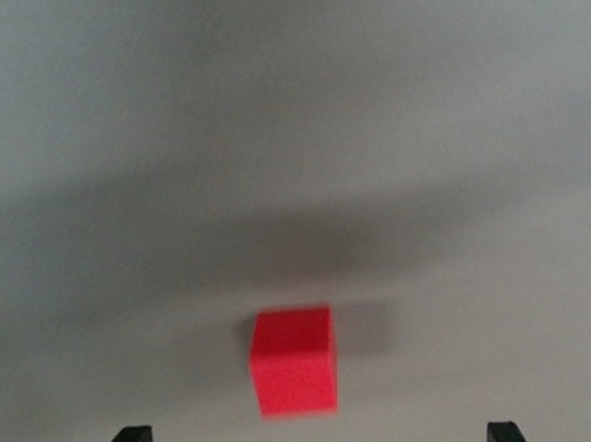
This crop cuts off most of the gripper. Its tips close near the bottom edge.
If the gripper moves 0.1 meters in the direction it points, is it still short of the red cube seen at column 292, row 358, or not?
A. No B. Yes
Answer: A
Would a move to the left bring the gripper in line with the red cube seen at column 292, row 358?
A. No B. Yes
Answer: B
